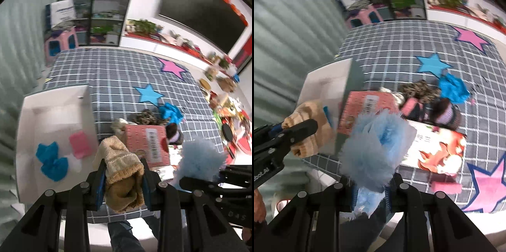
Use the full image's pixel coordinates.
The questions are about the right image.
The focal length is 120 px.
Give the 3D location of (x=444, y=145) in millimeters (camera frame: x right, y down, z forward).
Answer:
(127, 35, 208)

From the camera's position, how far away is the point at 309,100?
0.379 m

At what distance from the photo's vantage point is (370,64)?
39.7 centimetres

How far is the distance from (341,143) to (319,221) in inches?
8.64

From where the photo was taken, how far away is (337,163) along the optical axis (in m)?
0.322

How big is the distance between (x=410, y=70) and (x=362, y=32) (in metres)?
0.380

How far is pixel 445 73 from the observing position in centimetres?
31.1

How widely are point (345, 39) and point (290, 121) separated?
606 mm

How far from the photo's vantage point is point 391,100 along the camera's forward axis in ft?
0.569

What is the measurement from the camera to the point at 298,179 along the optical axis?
2.747 feet

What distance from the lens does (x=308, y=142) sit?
12.8 centimetres

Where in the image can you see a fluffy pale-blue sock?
(376,147)

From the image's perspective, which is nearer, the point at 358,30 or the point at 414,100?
the point at 414,100

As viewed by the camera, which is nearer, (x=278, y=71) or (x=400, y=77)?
(x=400, y=77)

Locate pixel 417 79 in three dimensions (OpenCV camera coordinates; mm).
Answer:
(116, -140, 331)

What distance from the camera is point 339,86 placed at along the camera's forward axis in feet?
1.328

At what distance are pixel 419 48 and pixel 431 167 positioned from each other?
40.0 cm

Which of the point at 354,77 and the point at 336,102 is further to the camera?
the point at 336,102
